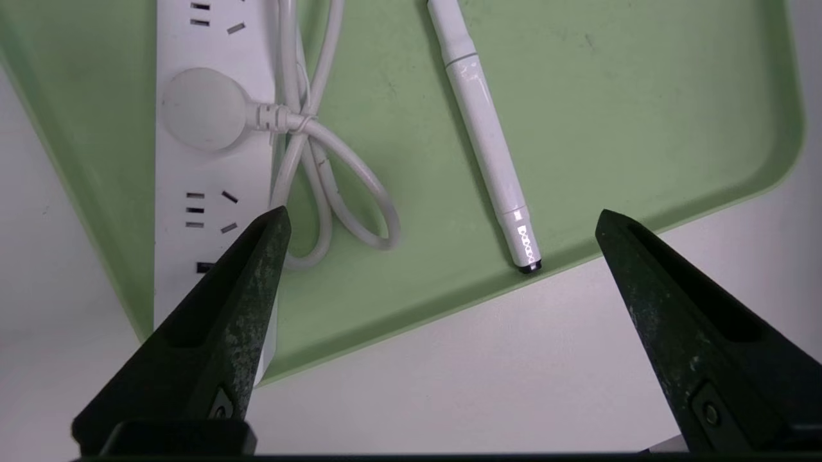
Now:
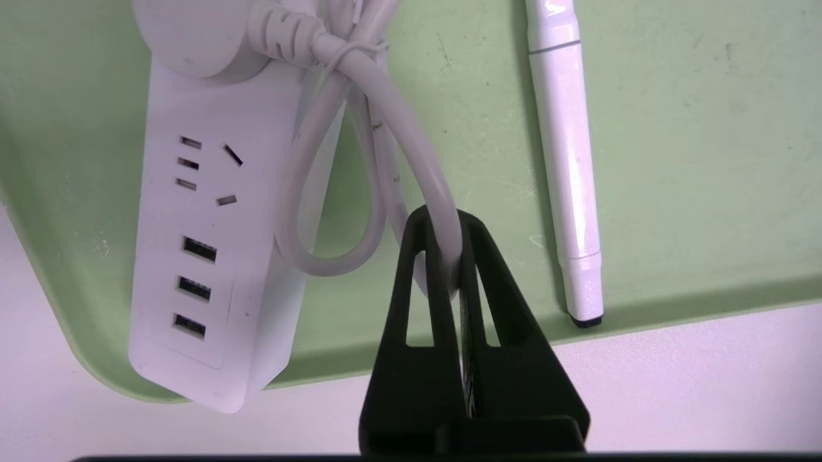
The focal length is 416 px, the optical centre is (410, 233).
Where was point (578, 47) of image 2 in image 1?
[476, 57]
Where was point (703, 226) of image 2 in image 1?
[608, 177]
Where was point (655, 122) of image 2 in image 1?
[547, 103]
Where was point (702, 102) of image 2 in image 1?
[578, 84]
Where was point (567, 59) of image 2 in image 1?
[469, 65]
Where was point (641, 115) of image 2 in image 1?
[535, 99]
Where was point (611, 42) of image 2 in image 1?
[499, 51]
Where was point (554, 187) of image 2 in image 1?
[479, 159]
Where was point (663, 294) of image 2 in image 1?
[592, 237]
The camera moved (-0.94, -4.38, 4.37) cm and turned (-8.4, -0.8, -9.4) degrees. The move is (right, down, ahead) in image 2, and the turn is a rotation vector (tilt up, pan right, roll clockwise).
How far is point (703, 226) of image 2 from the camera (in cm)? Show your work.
In image 1: (608, 177)
Lens distortion: small
Corrected for the turn = (608, 177) rotated by (8.4, 0.8, 9.4) degrees = (632, 148)
Shift in y = 148 - 226 = -78 px
Pixels from centre = 148 - 233 = -85 px
Depth = (focal length * move down - pixels from centre * move ahead) / shift = (416 * (-4.38) - (-85) * 4.37) / (-78) = (-1822.08 - (-371.45)) / (-78) = -1450.63 / (-78) = 18.6 cm
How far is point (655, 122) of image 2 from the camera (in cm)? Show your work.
In image 1: (547, 103)
Lens distortion: small
Corrected for the turn = (547, 103) rotated by (8.4, 0.8, 9.4) degrees = (587, 59)
Shift in x = 587 - 655 = -68 px
Pixels from centre = 587 - 410 = 177 px
Depth = (focal length * move right - pixels from centre * move ahead) / shift = (416 * (-0.94) - 177 * 4.37) / (-68) = (-391.04 - 773.49) / (-68) = -1164.53 / (-68) = 17.1 cm
